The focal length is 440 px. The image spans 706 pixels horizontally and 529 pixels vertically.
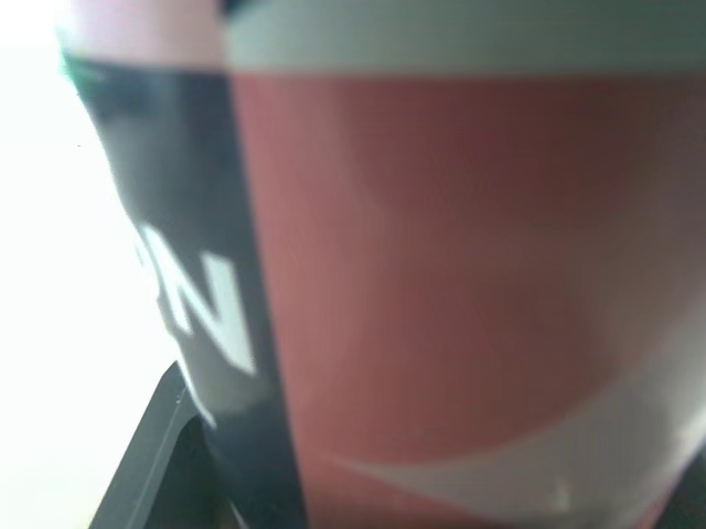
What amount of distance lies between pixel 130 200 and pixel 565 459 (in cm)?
6.3

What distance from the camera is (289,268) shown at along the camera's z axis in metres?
0.046

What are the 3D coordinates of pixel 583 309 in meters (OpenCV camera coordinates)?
(0.024, 0.005, 0.045)

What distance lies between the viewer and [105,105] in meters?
0.046

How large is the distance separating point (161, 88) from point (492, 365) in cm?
4.4

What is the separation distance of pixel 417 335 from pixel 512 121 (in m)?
0.022

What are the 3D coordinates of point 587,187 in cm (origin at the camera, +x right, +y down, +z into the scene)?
(2.3, -0.7, 4.3)

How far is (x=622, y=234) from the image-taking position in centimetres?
4.5

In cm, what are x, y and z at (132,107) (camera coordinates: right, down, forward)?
(-2.3, -1.6, 4.4)

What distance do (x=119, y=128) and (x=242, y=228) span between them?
1.7cm

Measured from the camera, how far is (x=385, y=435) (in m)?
0.049

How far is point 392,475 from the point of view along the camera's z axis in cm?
5.1

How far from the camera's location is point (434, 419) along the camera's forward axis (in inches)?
1.85

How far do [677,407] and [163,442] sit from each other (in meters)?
0.078

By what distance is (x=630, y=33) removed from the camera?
0.137 ft

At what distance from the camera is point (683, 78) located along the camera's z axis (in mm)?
40

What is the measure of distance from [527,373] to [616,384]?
14mm

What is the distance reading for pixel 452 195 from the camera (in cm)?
4.1
